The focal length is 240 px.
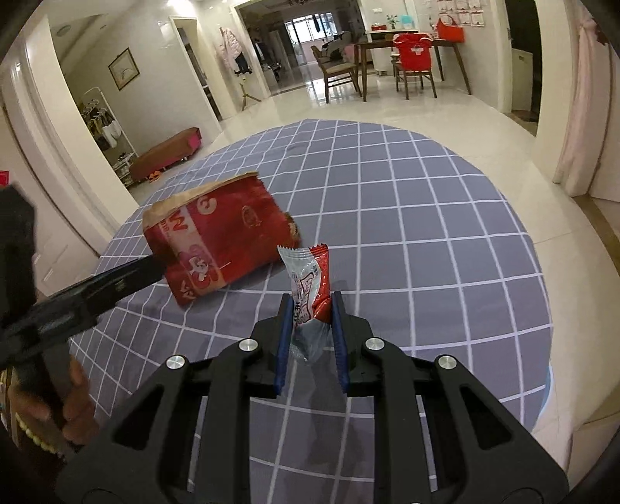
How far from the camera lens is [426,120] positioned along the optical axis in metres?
1.733

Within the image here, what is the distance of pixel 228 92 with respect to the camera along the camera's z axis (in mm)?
3253

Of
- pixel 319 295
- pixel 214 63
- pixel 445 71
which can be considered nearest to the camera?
pixel 319 295

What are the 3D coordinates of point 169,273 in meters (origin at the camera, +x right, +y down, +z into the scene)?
(-0.110, 0.027, 0.162)

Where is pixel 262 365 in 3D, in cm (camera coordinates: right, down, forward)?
(-1.6, 4.3, 7.1)

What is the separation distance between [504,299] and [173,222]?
0.764 feet

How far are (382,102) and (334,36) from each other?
2895 mm

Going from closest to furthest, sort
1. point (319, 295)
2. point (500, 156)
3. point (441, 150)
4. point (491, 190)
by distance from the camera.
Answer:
point (319, 295)
point (491, 190)
point (441, 150)
point (500, 156)

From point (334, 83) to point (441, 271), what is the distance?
324.3 centimetres

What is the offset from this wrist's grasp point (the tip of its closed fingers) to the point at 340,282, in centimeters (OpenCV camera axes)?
(1.9, -0.8, 2.8)

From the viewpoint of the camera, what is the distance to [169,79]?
6.899 ft

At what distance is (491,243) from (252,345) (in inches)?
6.60

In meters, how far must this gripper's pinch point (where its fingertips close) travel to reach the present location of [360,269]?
0.047

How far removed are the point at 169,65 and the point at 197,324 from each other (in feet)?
10.771

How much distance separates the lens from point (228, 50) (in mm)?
2824

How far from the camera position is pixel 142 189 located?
2.654 m

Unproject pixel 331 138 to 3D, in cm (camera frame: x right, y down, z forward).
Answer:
(2.9, -13.6, 30.6)

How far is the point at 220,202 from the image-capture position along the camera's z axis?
164 millimetres

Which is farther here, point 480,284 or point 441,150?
point 441,150

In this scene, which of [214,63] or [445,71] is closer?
[445,71]

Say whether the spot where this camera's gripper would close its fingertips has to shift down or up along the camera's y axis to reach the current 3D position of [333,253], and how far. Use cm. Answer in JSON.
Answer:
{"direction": "up", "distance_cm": 2.6}

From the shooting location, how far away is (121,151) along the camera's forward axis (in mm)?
2519

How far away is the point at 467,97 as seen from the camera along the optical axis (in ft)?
6.528

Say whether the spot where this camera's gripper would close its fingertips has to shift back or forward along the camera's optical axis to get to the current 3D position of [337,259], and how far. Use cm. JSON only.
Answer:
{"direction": "forward", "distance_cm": 4.1}

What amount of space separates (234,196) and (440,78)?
3886 millimetres

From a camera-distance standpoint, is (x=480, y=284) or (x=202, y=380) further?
(x=480, y=284)

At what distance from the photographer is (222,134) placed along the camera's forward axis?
116.74 inches
